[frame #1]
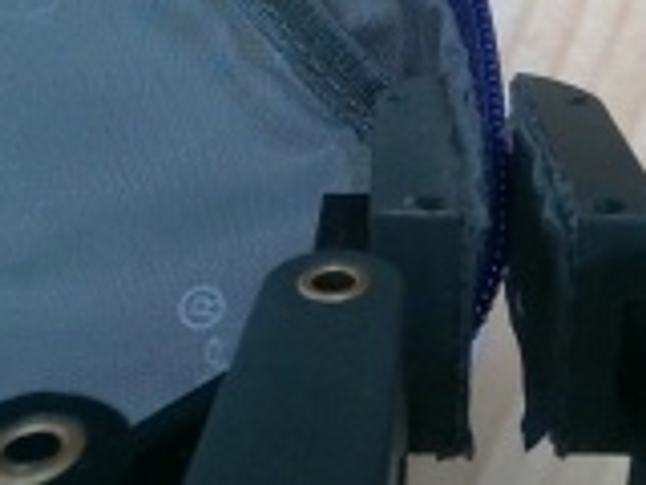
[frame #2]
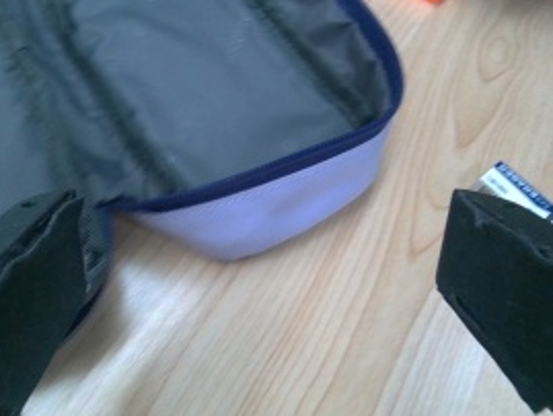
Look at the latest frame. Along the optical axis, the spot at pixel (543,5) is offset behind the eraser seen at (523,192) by 9.8 centimeters.
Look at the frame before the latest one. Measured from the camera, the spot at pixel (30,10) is 13.7 centimeters away.
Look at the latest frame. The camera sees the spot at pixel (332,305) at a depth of 17.2 centimeters.
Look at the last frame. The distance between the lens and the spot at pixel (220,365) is 15.1 centimeters.
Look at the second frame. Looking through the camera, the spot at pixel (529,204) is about 21.1 centimeters away.
